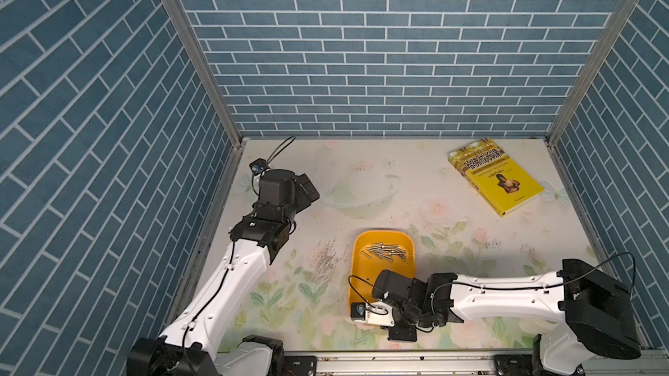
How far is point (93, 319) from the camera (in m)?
0.642
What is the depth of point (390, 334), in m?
0.682
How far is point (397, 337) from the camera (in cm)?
68.6
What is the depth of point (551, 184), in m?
1.114
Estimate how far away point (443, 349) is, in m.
0.785
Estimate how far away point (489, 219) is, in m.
1.019
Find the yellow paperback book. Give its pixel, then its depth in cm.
(507, 188), 105.4 cm
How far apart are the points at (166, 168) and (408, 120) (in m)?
0.768
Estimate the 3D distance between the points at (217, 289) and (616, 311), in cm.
56.0
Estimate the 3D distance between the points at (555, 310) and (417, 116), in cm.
84.0
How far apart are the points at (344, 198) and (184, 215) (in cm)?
46.2
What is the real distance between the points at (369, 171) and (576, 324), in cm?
79.9
